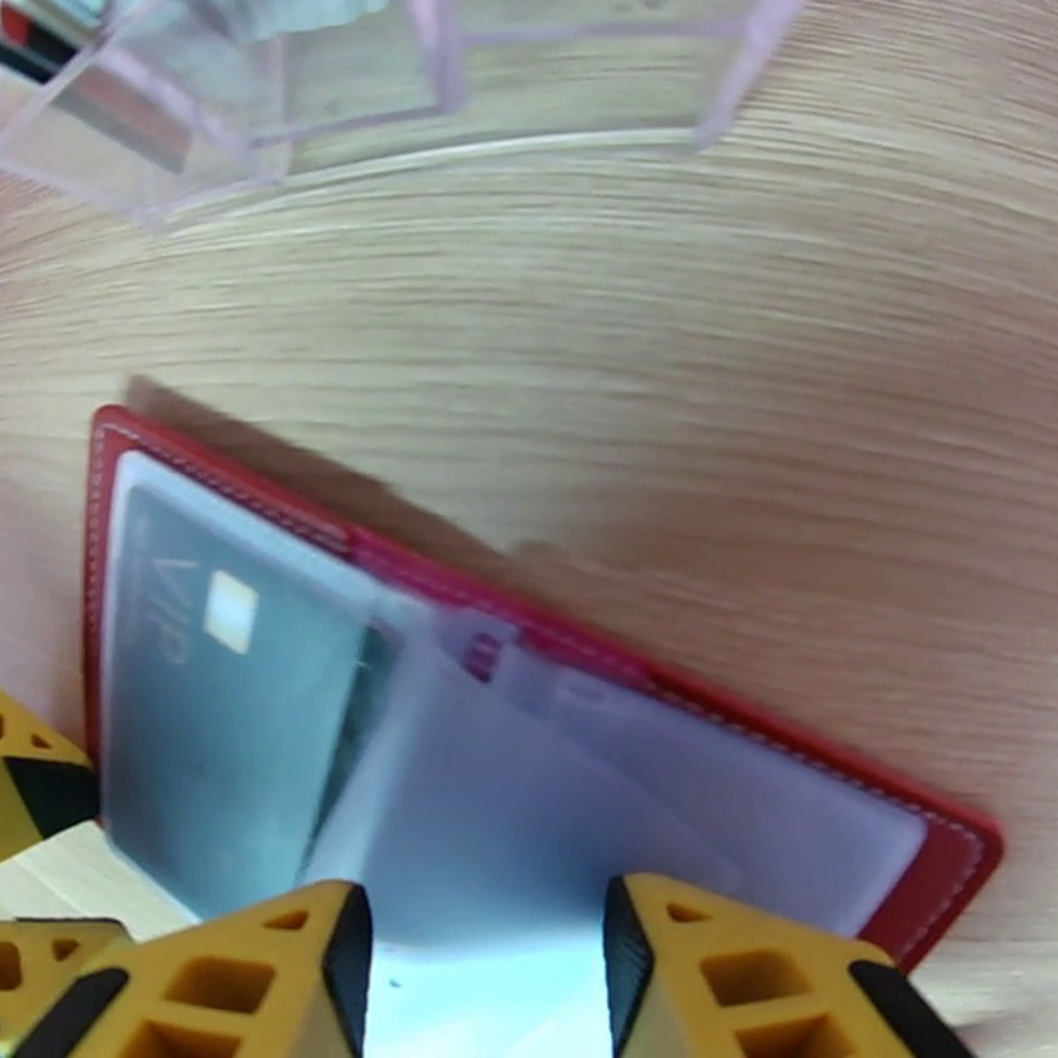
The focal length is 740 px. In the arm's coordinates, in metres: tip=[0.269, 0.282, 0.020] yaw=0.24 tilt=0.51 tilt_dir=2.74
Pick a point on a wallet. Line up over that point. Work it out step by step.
Wallet: pixel (394, 681)
Spot straight below the gripper: (518, 876)
Gap right in the picture ≈ -0.017 m
Gap up in the picture ≈ 0.029 m
Picture right, in the arm's axes = (cos(yaw), sin(yaw)) = (cos(0.24), sin(0.24)) = (0.971, 0.238)
Picture up, in the arm's axes = (-sin(yaw), cos(yaw)) = (-0.238, 0.971)
Move = gap right × picture right + gap up × picture up = -0.017 × (0.971, 0.238) + 0.029 × (-0.238, 0.971) = (-0.023, 0.024) m
New position = tip + move = (0.269, 0.282) + (-0.023, 0.024) = (0.246, 0.306) m
Length of the move = √((-0.023)² + 0.024²) = 0.033 m
Lined up already (within 0.02 m)? 0.033 ≥ 0.02, so no
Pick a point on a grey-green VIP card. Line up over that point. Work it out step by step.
Grey-green VIP card: pixel (244, 651)
Spot straight below the gripper: (518, 876)
Gap right in the picture ≈ -0.042 m
Gap up in the picture ≈ 0.030 m
Picture right, in the arm's axes = (cos(yaw), sin(yaw)) = (cos(0.24), sin(0.24)) = (0.971, 0.238)
Picture up, in the arm's axes = (-sin(yaw), cos(yaw)) = (-0.238, 0.971)
Move = gap right × picture right + gap up × picture up = -0.042 × (0.971, 0.238) + 0.030 × (-0.238, 0.971) = (-0.048, 0.019) m
New position = tip + move = (0.269, 0.282) + (-0.048, 0.019) = (0.221, 0.301) m
Length of the move = √((-0.048)² + 0.019²) = 0.052 m
Lined up already (within 0.02 m)? 0.052 ≥ 0.02, so no
